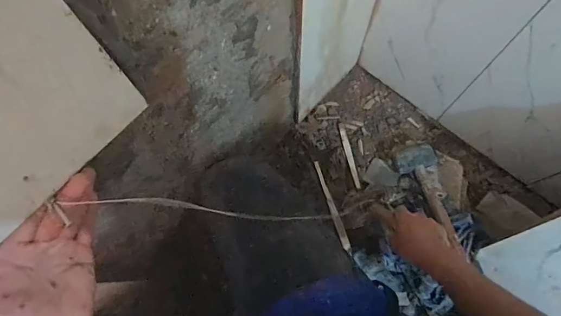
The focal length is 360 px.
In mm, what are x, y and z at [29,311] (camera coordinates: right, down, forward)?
(-227, 139, 325)

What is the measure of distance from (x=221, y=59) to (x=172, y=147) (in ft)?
0.480

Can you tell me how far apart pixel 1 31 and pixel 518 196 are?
0.979 meters

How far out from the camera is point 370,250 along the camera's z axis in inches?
31.19

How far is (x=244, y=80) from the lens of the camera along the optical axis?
22.05 inches

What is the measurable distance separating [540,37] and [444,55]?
187mm

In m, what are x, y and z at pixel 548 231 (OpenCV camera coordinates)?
(0.447, 0.123, 0.601)

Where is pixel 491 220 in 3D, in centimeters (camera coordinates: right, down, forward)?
(49.4, 14.5, 84.0)

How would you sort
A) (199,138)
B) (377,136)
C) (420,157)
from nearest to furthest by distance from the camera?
1. (199,138)
2. (420,157)
3. (377,136)

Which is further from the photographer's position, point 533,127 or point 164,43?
point 533,127

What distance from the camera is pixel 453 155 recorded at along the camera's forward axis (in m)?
0.911

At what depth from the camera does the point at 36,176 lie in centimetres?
31.8

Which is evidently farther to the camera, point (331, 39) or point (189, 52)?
point (331, 39)

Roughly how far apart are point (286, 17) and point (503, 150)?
59.9 centimetres

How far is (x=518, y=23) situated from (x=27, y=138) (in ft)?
2.177

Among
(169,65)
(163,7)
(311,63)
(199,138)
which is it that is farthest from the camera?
(311,63)

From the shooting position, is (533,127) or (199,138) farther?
(533,127)

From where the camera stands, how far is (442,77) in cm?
77.1

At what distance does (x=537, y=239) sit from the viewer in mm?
620

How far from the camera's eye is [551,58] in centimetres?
56.0

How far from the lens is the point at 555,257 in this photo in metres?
0.613

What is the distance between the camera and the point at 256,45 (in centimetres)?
51.6

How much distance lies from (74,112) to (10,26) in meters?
0.095
